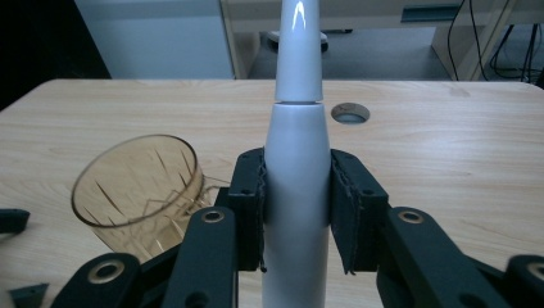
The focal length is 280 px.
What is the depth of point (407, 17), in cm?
118.5
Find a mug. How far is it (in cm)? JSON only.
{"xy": [138, 186], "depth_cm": 21.5}
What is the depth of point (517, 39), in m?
1.59
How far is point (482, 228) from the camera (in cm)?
23.5
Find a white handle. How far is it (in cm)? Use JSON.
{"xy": [295, 193], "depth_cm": 8.8}
